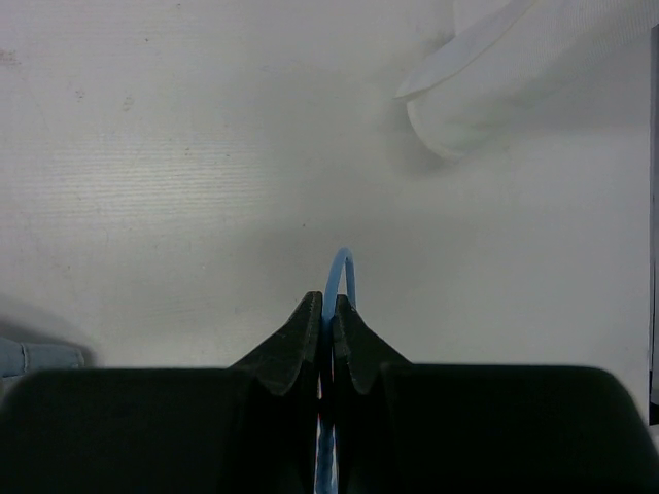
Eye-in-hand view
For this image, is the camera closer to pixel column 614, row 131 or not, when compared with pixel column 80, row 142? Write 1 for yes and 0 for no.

0

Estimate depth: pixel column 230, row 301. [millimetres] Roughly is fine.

Estimated at 369mm.

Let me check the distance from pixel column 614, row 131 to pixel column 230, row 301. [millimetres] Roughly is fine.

I get 439mm.

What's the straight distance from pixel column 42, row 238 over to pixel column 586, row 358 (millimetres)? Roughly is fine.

557mm

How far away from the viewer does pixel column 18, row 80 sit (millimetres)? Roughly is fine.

Its depth is about 325mm.

